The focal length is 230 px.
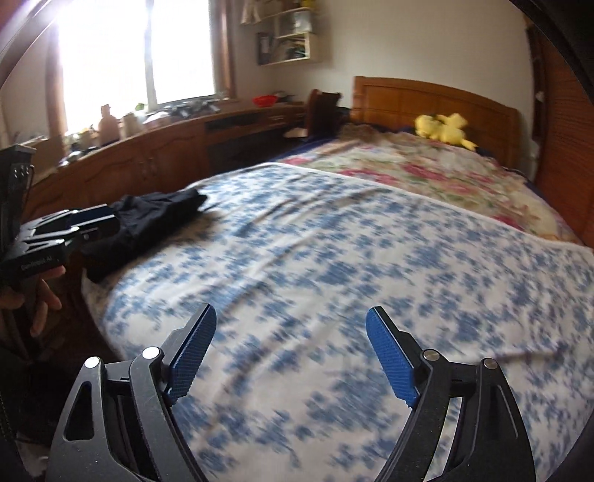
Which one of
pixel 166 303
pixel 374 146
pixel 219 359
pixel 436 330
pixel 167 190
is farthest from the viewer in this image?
pixel 374 146

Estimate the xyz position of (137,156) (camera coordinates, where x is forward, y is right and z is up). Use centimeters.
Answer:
(83.8, -72.3, 42.2)

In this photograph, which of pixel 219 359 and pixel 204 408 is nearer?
pixel 204 408

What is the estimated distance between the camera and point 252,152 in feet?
4.982

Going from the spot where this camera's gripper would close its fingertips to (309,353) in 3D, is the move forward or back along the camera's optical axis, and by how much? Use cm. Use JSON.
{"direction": "forward", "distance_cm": 10.9}

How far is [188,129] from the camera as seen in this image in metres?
1.028

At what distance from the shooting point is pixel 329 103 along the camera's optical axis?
127.2cm

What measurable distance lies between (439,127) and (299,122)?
1156 millimetres

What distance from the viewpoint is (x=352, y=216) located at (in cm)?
51.5

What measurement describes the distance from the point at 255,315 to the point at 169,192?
104.1 centimetres

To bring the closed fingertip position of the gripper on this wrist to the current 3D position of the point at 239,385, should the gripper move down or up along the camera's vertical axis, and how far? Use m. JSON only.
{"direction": "down", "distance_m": 0.106}

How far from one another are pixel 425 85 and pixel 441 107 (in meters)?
0.217

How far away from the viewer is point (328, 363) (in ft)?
0.743

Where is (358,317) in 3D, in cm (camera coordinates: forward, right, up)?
(28.4, 8.9, -9.6)

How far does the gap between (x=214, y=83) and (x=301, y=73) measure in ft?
2.741

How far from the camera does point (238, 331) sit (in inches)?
10.27

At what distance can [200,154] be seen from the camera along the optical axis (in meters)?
1.148

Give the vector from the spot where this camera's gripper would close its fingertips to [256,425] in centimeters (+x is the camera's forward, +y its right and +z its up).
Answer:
(3.3, -3.3, -13.0)

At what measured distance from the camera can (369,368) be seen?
0.713ft

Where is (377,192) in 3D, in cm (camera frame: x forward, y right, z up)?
(62.7, 25.3, 15.8)

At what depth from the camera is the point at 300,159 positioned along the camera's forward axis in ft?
3.144

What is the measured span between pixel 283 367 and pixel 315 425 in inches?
2.93

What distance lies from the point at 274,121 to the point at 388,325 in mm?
1791

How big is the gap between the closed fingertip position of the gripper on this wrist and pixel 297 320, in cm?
16.4

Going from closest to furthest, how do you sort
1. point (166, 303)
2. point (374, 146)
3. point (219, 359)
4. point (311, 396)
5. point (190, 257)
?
point (311, 396)
point (219, 359)
point (166, 303)
point (190, 257)
point (374, 146)

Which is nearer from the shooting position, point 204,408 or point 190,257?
point 204,408

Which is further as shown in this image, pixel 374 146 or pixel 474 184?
pixel 374 146
